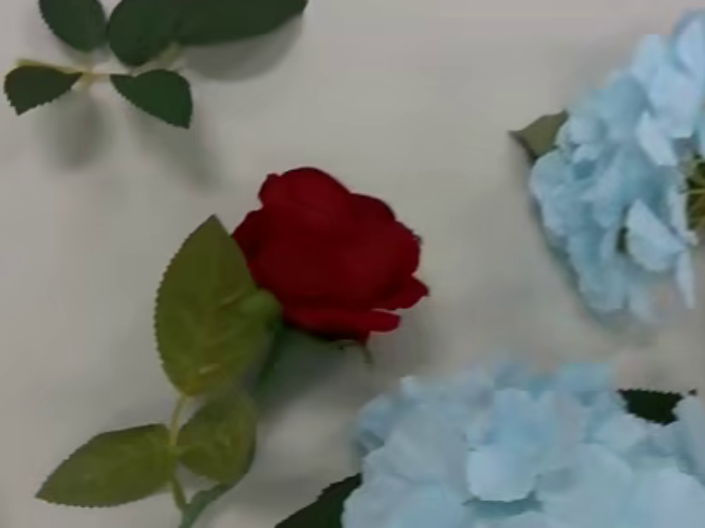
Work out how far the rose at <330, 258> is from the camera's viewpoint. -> 9.6 in
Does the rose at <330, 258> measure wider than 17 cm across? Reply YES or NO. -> NO
